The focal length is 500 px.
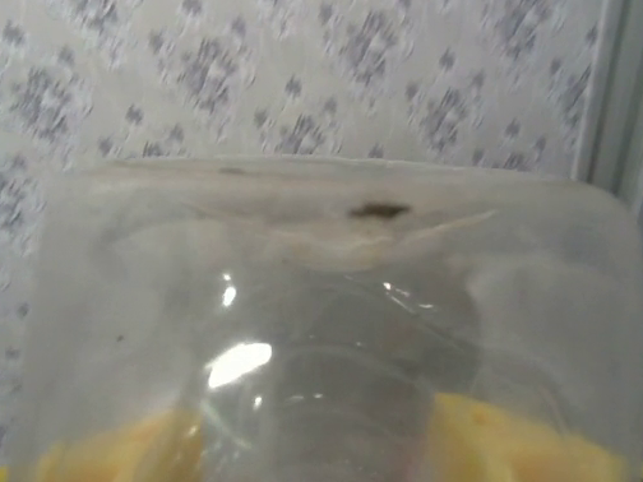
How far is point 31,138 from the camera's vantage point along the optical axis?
0.346 metres

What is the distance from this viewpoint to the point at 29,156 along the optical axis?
13.86 inches

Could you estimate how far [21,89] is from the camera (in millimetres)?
328

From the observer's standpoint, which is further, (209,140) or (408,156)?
(408,156)

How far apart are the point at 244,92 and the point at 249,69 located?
1.7 centimetres

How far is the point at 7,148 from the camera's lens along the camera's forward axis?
13.63 inches

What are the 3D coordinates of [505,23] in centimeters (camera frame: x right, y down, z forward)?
(13.4, -15.9, 36.5)

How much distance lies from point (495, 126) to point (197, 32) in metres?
0.243

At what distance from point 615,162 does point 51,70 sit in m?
0.435

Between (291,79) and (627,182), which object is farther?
(627,182)

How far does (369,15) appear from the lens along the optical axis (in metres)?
0.345

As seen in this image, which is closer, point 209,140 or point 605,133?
point 209,140

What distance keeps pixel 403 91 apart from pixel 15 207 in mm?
308

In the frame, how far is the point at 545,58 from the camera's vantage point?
0.385m

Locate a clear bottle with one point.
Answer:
(315,316)

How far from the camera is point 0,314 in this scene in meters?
0.417

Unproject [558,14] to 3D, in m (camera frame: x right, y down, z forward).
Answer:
(0.174, -0.166, 0.369)

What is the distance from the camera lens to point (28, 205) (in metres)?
0.371
